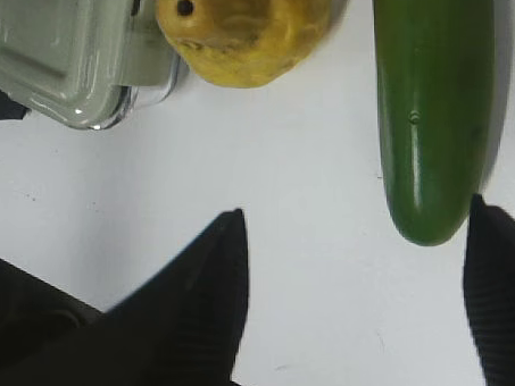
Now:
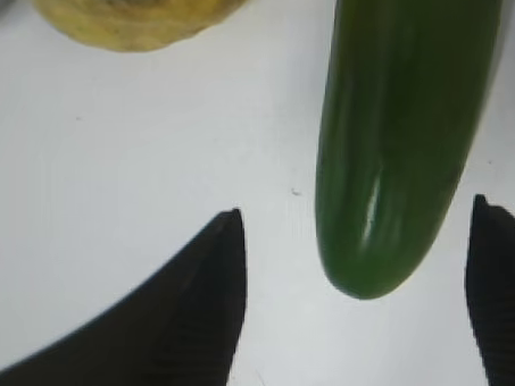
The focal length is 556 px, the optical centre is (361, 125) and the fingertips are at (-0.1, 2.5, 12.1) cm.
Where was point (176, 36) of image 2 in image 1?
[275, 70]
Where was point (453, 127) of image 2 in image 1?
[466, 95]
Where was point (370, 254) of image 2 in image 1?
[423, 208]
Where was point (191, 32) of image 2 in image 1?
[286, 66]
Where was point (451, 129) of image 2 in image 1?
[466, 97]
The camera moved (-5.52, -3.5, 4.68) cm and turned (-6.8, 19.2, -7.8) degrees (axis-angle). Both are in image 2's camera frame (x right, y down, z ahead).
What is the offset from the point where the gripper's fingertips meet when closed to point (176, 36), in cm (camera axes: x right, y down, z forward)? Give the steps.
In image 1: (275, 70)
Lens distortion: small
Corrected for the turn = (275, 70) rotated by (6.8, -19.2, 7.8) degrees = (76, -36)
Disparity in x = 76 - 176 = -100 px
Pixels from centre = 76 - 361 = -285 px
Depth = (focal length * move right - pixels from centre * move ahead) / disparity = (556 * (-5.52) - (-285) * 4.68) / (-100) = (-3069.12 - (-1333.8)) / (-100) = -1735.32 / (-100) = 17.4 cm
Right of the camera = (x - centre x) * depth / focal length = (176 - 361) * 17.4 / 556 = -5.8 cm
Down from the camera = (y - centre y) * depth / focal length = (36 - 125) * 17.4 / 556 = -2.8 cm
Offset = (right, down, depth) - fingertips = (-5.8, -2.8, 17.4) - (-0.1, 2.5, 12.1) = (-5.7, -5.3, 5.3) cm
If I closed now, would that point be between the fingertips? no
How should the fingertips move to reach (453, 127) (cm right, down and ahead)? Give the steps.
In image 1: (466, 95)
Lens distortion: small
Corrected for the turn = (466, 95) rotated by (6.8, -19.2, 7.8) degrees = (286, 30)
Disparity in x = 286 - 453 = -167 px
Pixels from centre = 286 - 361 = -75 px
Depth = (focal length * move right - pixels from centre * move ahead) / disparity = (556 * (-5.52) - (-75) * 4.68) / (-167) = (-3069.12 - (-351)) / (-167) = -2718.12 / (-167) = 16.3 cm
Right of the camera = (x - centre x) * depth / focal length = (453 - 361) * 16.3 / 556 = 2.7 cm
Down from the camera = (y - centre y) * depth / focal length = (127 - 125) * 16.3 / 556 = 0.1 cm
Offset = (right, down, depth) - fingertips = (2.7, 0.1, 16.3) - (-0.1, 2.5, 12.1) = (2.8, -2.4, 4.2) cm
If I closed now, would that point be between the fingertips? no
